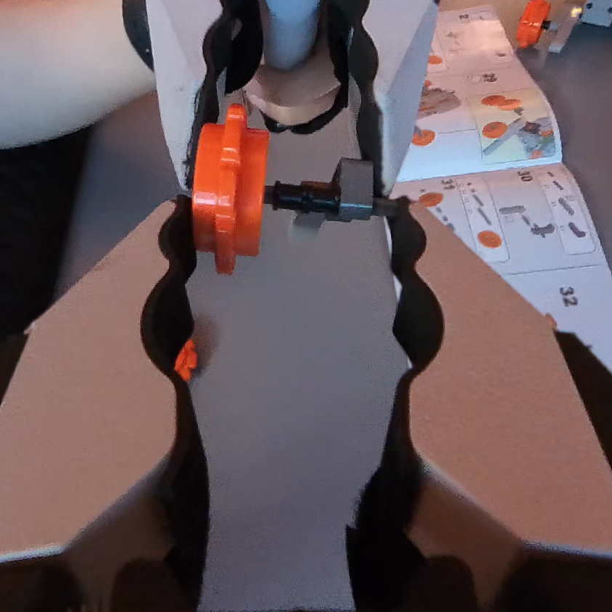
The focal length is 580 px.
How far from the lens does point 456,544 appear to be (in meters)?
0.071

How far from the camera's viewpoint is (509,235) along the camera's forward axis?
35.3cm

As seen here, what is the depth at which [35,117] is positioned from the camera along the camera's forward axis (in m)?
0.381

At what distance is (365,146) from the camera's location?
0.147 m

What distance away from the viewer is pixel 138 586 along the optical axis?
0.061m

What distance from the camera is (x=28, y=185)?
39.4cm

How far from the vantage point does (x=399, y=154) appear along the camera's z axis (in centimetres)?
14.4

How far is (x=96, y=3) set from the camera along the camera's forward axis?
0.339m

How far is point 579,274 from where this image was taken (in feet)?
1.109
